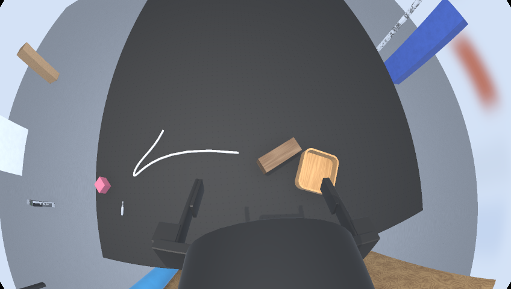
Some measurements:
(1) what's the forward distance to the plug from the fingertips along the gripper's axis
Give it in cm.
Solution: 14.0
(2) what's the forward distance to the tray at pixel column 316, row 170 from the fingertips along the gripper's axis
Give it in cm.
Solution: 23.9
(3) what's the forward distance to the block at pixel column 278, row 155 from the fingertips along the gripper's axis
Give it in cm.
Solution: 22.4
(4) what's the forward distance to the cube at pixel column 102, row 185 from the fingertips along the gripper's axis
Give it in cm.
Solution: 15.6
